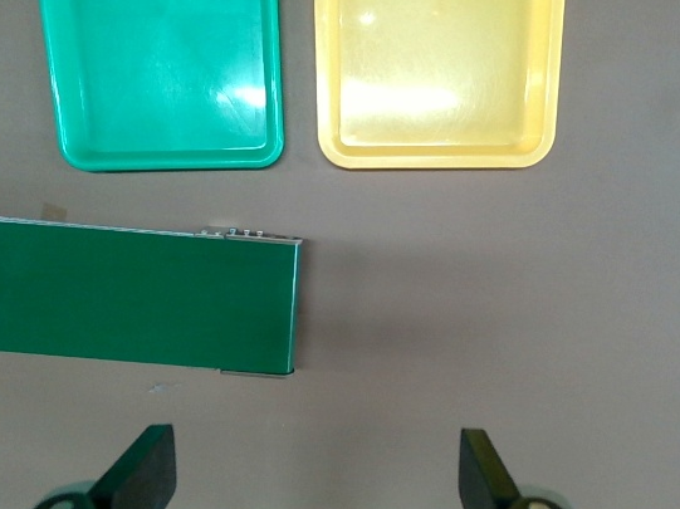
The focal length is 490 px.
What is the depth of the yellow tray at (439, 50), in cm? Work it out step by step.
Actual span ≈ 26.5 cm
Opposite edges: (317, 64), (559, 64)
Span in pixels = 559 − 317 = 242 px
Distance = focal length × actual span ÷ span in pixels = 490 × 26.5 ÷ 242 = 53.7 cm
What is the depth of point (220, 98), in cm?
55.3
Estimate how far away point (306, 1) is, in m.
0.534
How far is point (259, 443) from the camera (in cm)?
64.4
